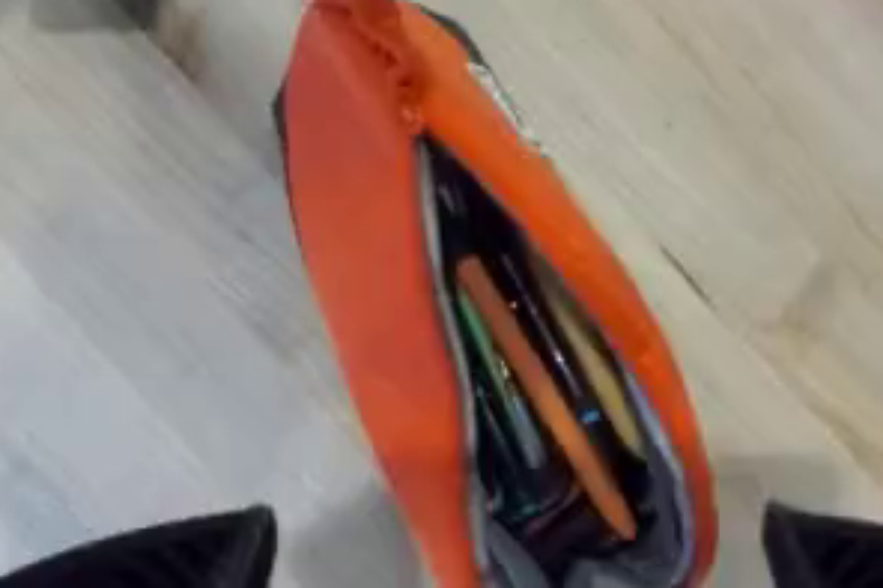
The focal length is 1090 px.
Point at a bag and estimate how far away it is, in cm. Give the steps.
Pixel: (389, 308)
Opposite edges: (335, 353), (606, 244)
Size in pixels = √((606 - 335)² + (353 - 244)²) = 292 px
Physical size ≈ 9.6 cm
Distance from the camera = focal length · physical size / size in pixels = 1090 · 9.6 / 292 = 35.8 cm
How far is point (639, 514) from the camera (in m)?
0.383
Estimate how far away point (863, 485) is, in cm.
42.0
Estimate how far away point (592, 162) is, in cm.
41.5
